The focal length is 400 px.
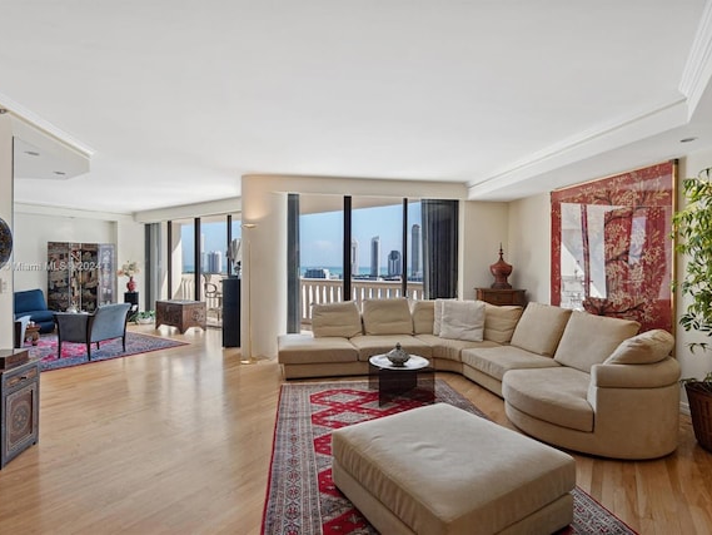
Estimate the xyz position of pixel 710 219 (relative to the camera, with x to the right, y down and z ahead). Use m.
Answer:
(2.55, -0.34, 2.99)

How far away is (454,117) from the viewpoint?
3.38 metres

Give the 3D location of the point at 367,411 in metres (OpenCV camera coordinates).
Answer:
(0.10, 1.30, 3.63)

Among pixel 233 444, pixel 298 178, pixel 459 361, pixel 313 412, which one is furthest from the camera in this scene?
pixel 298 178

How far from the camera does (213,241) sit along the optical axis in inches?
332

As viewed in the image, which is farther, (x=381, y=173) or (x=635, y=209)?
(x=381, y=173)

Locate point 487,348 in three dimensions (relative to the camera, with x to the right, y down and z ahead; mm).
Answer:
(1471, 915, 4569)

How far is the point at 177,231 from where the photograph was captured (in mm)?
9195

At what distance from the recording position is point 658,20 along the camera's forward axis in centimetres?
206

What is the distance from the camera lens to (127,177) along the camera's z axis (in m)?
5.65

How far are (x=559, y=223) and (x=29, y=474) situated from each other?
5.71 metres

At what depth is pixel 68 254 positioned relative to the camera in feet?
26.8

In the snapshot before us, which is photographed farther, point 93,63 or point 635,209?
point 635,209

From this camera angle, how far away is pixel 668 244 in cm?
379

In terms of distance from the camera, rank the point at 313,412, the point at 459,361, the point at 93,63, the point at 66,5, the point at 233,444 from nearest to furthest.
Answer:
the point at 66,5 < the point at 93,63 < the point at 233,444 < the point at 313,412 < the point at 459,361

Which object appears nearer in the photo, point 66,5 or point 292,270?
point 66,5

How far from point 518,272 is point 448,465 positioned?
4.80 metres

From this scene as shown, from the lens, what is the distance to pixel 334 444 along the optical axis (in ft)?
7.62

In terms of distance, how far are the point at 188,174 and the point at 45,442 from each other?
365 centimetres

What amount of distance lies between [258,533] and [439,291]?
492 centimetres

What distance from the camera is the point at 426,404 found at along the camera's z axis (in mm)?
3818

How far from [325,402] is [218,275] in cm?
556

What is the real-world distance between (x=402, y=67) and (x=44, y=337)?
787cm
